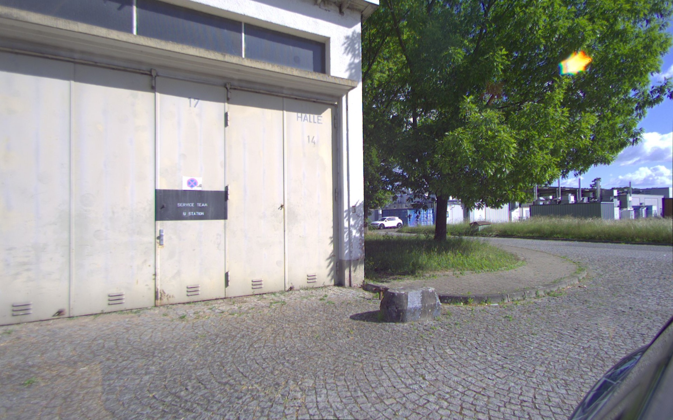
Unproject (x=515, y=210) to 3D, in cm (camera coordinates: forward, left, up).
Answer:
(6472, -3420, -77)

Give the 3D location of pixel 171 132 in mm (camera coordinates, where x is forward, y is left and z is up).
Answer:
(5632, 2592, 1148)

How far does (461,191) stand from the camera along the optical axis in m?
7.80

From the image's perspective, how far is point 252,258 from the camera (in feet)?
20.2

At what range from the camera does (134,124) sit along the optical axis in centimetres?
534

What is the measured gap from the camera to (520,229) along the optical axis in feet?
89.0

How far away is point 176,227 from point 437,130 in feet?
22.4

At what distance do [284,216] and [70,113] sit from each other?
355cm

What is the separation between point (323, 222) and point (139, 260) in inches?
126

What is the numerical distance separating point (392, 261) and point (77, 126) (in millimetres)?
6786

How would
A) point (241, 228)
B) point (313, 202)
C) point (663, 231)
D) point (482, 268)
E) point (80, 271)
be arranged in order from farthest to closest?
point (663, 231) > point (482, 268) > point (313, 202) > point (241, 228) > point (80, 271)

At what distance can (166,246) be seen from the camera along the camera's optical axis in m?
5.52

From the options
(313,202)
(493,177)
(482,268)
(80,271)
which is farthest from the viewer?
(482,268)

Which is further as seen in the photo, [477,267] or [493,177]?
[477,267]

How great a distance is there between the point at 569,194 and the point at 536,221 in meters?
58.9

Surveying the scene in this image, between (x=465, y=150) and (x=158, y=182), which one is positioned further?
(x=465, y=150)

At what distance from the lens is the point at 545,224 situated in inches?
1021

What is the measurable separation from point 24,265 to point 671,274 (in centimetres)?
1354

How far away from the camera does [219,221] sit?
19.5ft

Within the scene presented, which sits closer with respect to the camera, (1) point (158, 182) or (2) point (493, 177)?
(1) point (158, 182)

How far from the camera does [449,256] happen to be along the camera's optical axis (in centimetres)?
905

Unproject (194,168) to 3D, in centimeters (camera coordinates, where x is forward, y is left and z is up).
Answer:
(577, 228, 60)

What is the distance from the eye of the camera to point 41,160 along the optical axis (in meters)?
4.81
